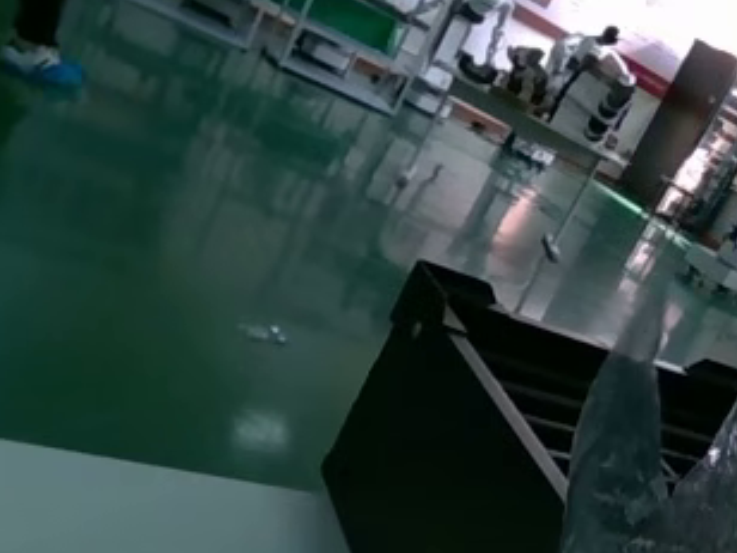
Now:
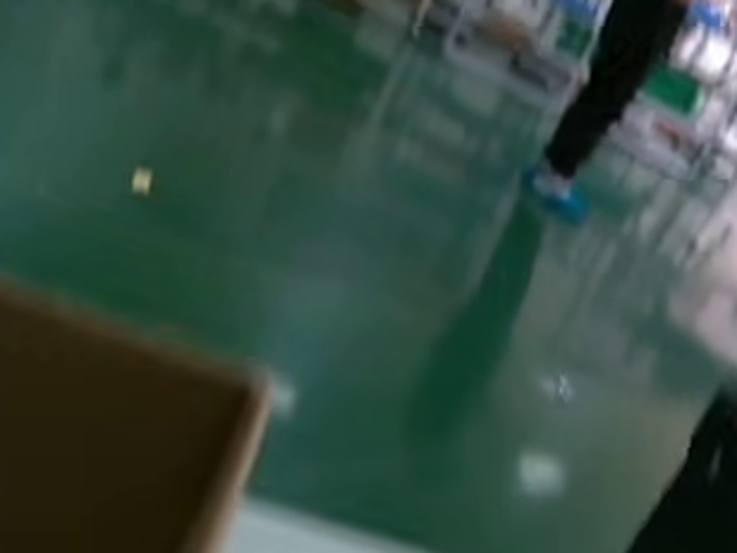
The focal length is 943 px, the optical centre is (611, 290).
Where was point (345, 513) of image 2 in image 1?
hidden
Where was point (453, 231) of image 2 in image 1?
[136, 180]
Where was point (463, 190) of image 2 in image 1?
[143, 136]
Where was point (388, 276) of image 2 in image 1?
[63, 232]
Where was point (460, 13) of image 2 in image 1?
out of view
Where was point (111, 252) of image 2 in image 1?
out of view
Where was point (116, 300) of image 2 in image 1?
out of view
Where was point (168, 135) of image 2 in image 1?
out of view
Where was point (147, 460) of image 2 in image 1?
out of view
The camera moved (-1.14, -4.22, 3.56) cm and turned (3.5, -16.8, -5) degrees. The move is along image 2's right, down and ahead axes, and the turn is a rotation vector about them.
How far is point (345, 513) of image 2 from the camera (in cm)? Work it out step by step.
In image 1: hidden, so can't triangulate
Depth ≈ 185.5 cm
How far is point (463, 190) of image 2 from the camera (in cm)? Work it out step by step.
In image 1: (143, 136)
Lens distortion: small
Corrected for the turn = (143, 136) rotated by (-3.5, 16.8, 5) degrees = (465, 181)
Disparity in y = 181 - 190 = -9 px, too small to triangulate
Depth ≈ 406.5 cm
